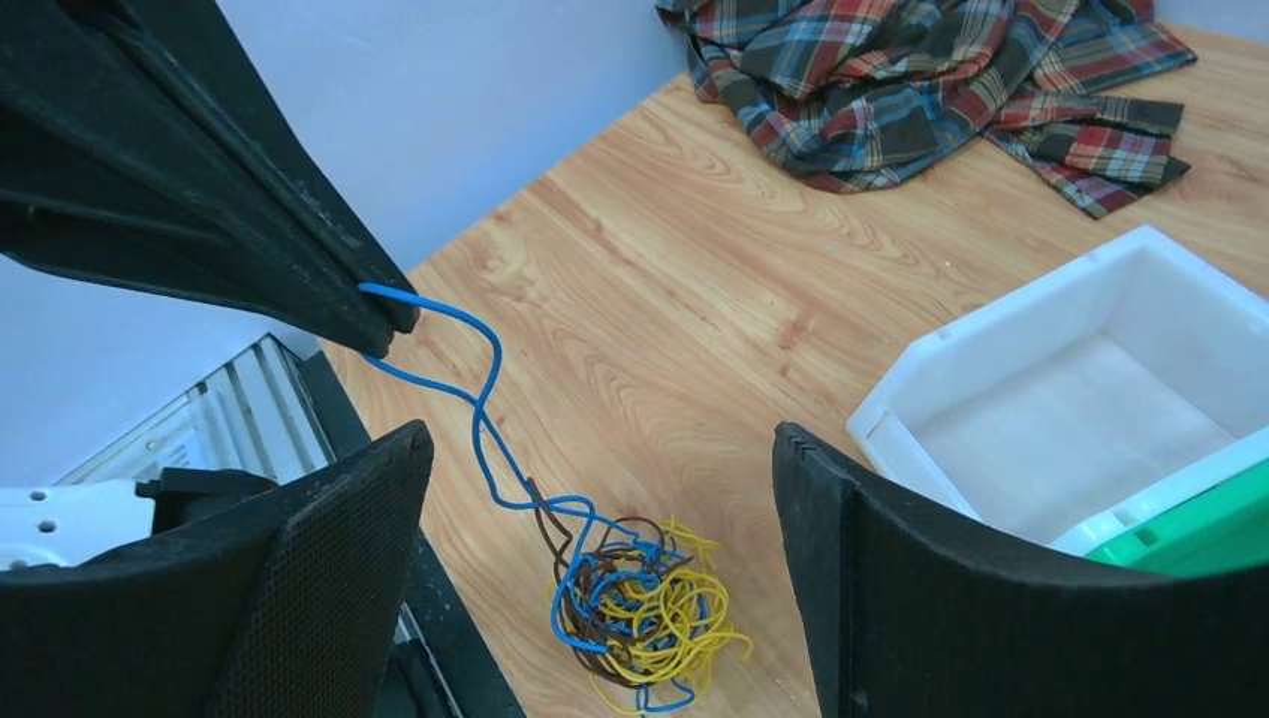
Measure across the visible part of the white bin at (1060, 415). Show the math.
True size ≈ 12.5 cm
Edge pixels: (1018, 289), (1138, 522)
Size in the image = √((1138 − 1018)² + (522 − 289)²) = 262 px
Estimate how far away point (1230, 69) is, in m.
0.47
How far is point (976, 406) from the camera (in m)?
0.38
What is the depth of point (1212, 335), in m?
0.32
